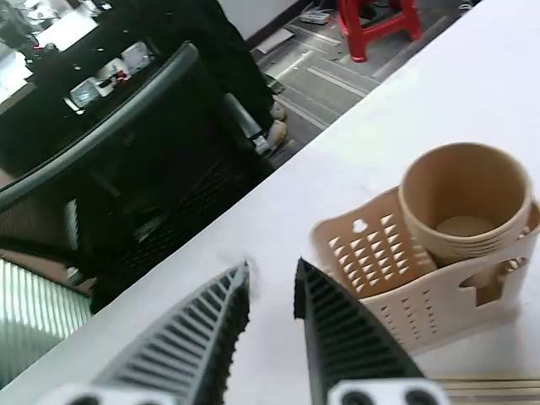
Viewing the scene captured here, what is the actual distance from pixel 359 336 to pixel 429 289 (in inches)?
7.19

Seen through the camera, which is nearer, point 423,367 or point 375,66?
point 423,367

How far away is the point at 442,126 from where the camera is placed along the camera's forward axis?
465 mm

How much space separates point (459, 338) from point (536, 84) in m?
0.314

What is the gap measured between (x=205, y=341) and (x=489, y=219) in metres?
0.261

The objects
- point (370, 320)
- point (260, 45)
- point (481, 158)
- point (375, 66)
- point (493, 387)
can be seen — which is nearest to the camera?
point (370, 320)

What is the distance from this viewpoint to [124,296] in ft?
1.711

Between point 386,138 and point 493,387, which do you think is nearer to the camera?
point 493,387

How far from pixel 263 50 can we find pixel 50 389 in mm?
2022

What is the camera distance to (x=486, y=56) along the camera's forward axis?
1.628ft

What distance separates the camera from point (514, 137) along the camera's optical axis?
1.386 feet

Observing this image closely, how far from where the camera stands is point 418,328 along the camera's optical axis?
0.310 meters

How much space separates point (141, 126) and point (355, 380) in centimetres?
62.5

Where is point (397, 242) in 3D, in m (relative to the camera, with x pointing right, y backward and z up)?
(0.109, -0.309, -0.036)

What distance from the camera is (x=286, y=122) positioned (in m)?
1.788

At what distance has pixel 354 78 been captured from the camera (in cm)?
178.0

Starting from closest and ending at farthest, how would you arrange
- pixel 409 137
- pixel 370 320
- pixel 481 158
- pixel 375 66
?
pixel 370 320
pixel 481 158
pixel 409 137
pixel 375 66

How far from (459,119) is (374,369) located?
450 mm

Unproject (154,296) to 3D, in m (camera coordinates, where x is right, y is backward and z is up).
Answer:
(-0.140, -0.503, -0.129)

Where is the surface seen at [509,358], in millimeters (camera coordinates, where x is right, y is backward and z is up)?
(206, -319, -134)

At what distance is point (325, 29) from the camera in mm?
2053

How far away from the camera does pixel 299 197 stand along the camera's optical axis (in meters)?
0.494

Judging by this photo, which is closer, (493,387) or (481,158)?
(481,158)
